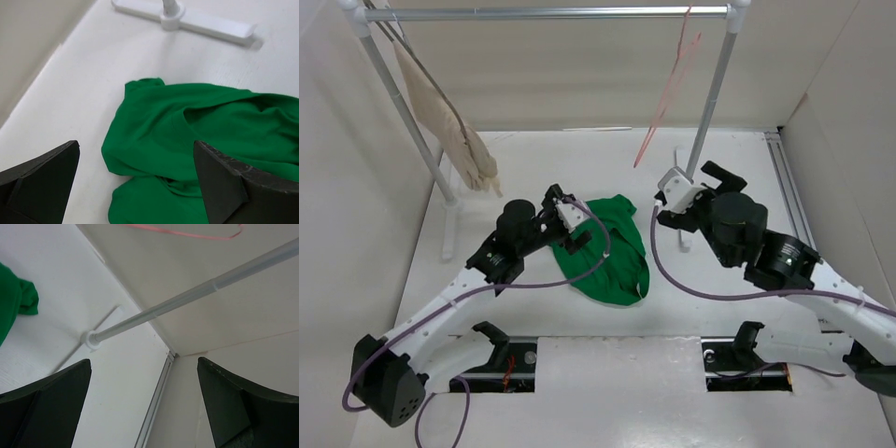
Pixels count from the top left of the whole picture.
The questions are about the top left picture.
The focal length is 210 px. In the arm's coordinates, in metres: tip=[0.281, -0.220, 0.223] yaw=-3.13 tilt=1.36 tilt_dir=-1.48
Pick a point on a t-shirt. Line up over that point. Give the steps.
T-shirt: at (179, 138)
Where the gripper would land: (176, 179)
Error right in the picture ≈ 0.010 m
Error up in the picture ≈ 0.051 m
Picture right, in the arm's axes = (cos(yaw), sin(yaw)) = (cos(-3.13), sin(-3.13)) = (-1.000, -0.012)
Picture up, in the arm's axes = (-sin(yaw), cos(yaw)) = (0.012, -1.000)
Move = error right × picture right + error up × picture up = 0.010 × (-1.000, -0.012) + 0.051 × (0.012, -1.000) = (-0.009, -0.051) m
New position = tip + move = (0.281, -0.220) + (-0.009, -0.051) = (0.272, -0.271) m
Length of the move = √((-0.009)² + (-0.051)²) = 0.052 m
Lined up before the move (within 0.02 m)? 0.052 ≥ 0.02, so no
